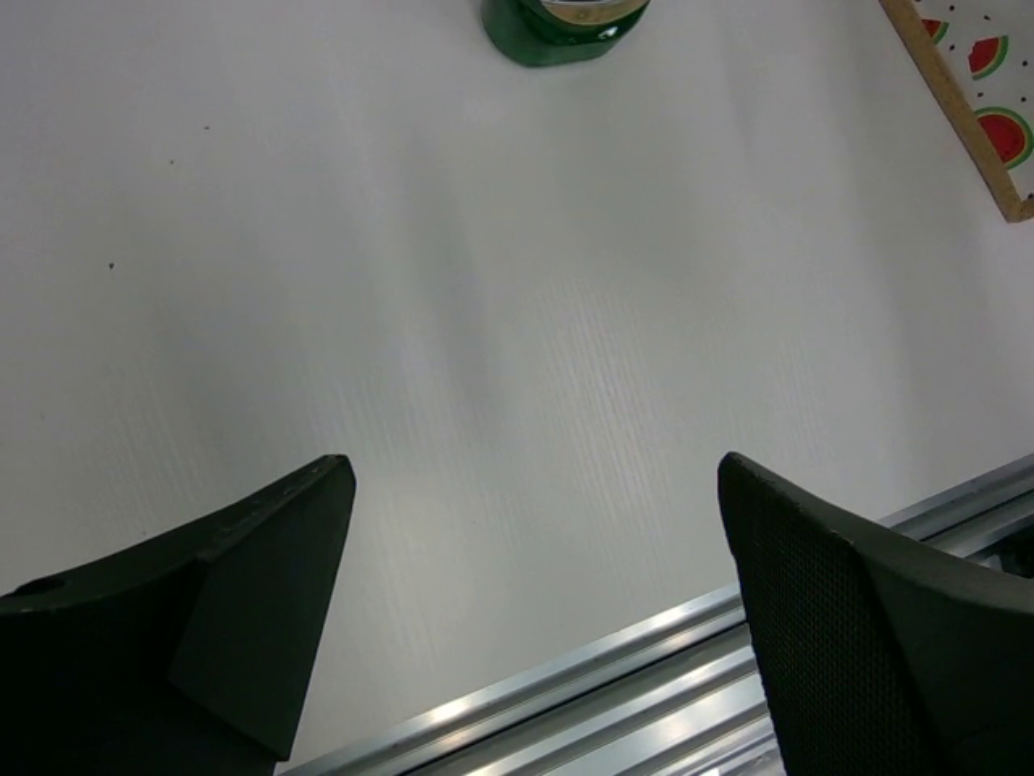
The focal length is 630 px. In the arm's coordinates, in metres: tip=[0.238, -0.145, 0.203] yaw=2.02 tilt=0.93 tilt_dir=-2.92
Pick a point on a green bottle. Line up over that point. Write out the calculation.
Green bottle: pixel (540, 33)
Where the gripper would land: (427, 435)
Offset right in the image ≈ 0.050 m
Offset up in the image ≈ 0.198 m
Image right, in the arm's axes = (cos(yaw), sin(yaw)) = (cos(2.02), sin(2.02)) = (-0.434, 0.901)
Image up, in the arm's axes = (-sin(yaw), cos(yaw)) = (-0.901, -0.434)
Move = offset right * image right + offset up * image up = 0.050 * (-0.434, 0.901) + 0.198 * (-0.901, -0.434) = (-0.200, -0.041) m
New position = tip + move = (0.238, -0.145) + (-0.200, -0.041) = (0.038, -0.186) m
Distance to move = sqrt((-0.200)^2 + (-0.041)^2) = 0.204 m
Lined up before moving (within 0.02 m)? 0.204 >= 0.02, so no
